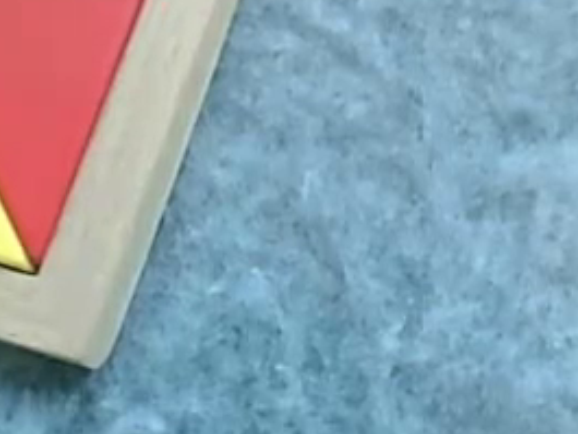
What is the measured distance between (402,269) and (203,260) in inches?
1.12

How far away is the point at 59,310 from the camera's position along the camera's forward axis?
0.450 ft

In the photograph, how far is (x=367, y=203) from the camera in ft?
0.469

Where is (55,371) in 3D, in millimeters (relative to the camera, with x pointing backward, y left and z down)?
(-143, 32, 22)

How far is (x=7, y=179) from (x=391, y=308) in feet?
0.181

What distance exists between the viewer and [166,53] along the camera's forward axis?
145mm

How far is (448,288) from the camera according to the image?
0.138 meters

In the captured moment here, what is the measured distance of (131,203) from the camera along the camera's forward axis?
14.0cm

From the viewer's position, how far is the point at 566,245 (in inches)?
5.39

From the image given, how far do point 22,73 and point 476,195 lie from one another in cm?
6.5

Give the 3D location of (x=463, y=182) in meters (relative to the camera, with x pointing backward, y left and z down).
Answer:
(-0.142, -0.025, -0.005)

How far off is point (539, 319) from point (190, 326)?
0.049 meters

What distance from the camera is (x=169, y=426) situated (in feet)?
0.454

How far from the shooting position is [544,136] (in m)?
0.142

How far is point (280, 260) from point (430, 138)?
0.028m

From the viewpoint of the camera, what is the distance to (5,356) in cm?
14.5

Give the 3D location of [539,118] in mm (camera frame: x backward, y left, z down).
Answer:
(-142, -36, -15)
